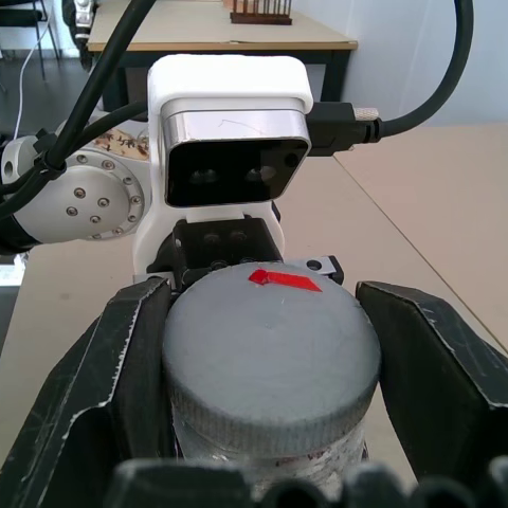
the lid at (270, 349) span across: 1.7 inches
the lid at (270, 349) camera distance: 3.3 inches
